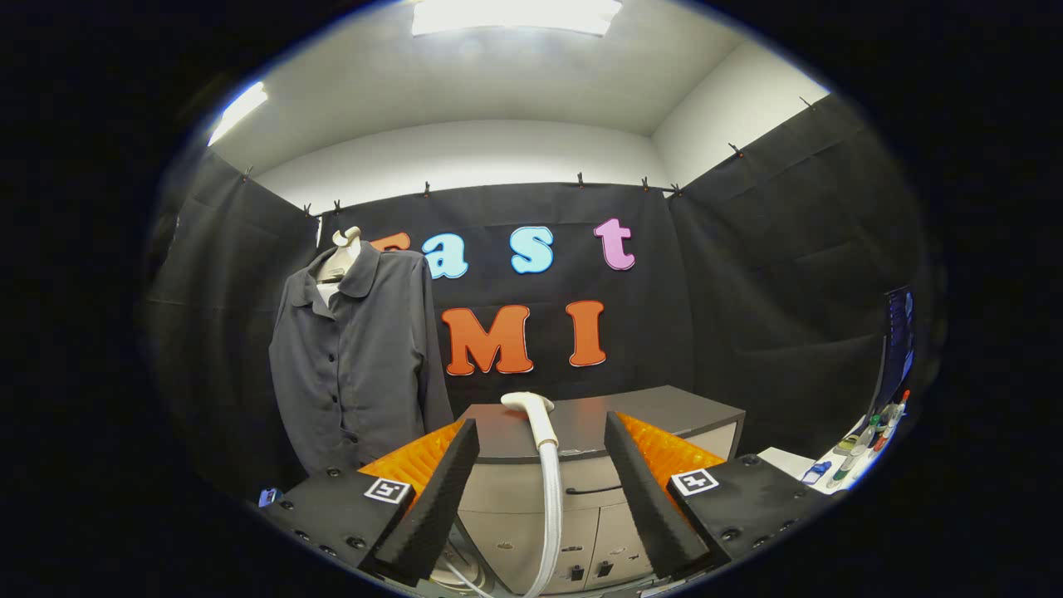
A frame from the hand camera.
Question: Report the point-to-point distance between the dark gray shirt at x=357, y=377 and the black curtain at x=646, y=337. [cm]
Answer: 117.1 cm

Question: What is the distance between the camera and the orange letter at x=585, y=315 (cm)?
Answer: 121.2 cm

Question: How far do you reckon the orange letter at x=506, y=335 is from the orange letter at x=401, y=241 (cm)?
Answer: 74.8 cm

